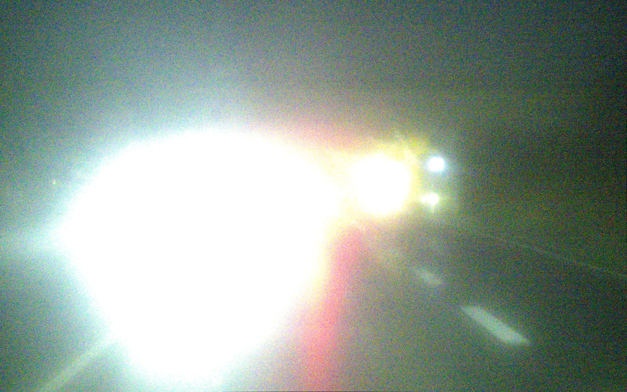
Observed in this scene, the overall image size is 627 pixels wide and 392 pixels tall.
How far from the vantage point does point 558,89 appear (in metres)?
57.3

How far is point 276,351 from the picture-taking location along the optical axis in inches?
384

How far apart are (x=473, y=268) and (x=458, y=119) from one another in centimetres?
753

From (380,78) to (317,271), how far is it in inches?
1243

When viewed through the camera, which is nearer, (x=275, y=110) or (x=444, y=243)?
(x=444, y=243)

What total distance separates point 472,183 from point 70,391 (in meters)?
49.8

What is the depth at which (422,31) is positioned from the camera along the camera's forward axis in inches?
2235

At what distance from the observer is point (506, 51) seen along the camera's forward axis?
184 feet

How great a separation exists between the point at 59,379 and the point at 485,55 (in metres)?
50.2

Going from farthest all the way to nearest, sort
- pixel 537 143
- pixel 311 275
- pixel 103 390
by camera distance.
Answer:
pixel 537 143 → pixel 311 275 → pixel 103 390

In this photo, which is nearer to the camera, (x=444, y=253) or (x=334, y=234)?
(x=334, y=234)

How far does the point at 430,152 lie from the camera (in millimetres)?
57247

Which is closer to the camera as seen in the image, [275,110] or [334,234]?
[334,234]

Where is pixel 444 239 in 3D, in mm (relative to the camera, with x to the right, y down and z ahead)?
(6802, 2395, 57183)

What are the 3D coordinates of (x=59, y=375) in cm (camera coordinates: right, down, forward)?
(-190, 137, 843)

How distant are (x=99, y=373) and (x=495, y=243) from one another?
49310 mm

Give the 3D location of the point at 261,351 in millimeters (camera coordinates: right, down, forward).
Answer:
(-443, 1390, 9819)

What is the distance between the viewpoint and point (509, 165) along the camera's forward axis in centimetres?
5672

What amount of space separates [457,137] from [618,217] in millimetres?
23020

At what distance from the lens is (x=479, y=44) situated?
5663 centimetres

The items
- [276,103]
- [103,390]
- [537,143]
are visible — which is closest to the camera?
[103,390]

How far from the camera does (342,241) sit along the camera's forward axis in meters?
26.9

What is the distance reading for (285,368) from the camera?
9047 millimetres
